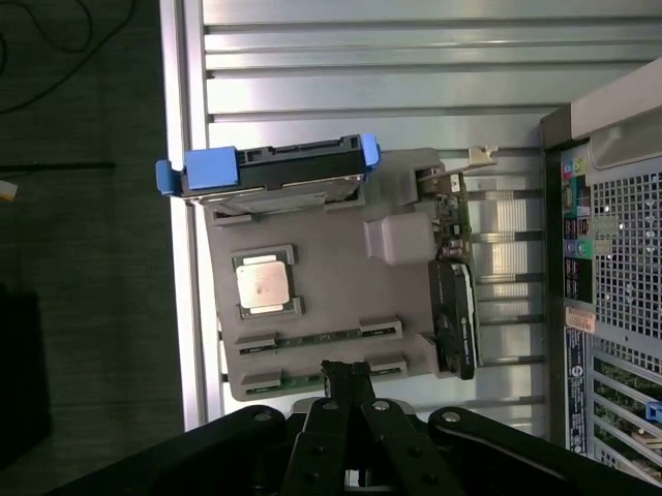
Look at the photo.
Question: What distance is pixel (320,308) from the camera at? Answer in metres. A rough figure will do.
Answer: 0.37 m or so.

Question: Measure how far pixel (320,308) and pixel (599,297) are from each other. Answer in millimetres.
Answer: approx 230 mm

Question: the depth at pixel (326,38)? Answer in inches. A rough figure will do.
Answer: I'd say 15 in.

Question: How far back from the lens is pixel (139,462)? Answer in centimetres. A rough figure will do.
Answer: 8 cm from the camera.

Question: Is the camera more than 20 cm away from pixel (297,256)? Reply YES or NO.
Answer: YES

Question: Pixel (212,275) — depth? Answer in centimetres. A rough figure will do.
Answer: It's 37 cm away.

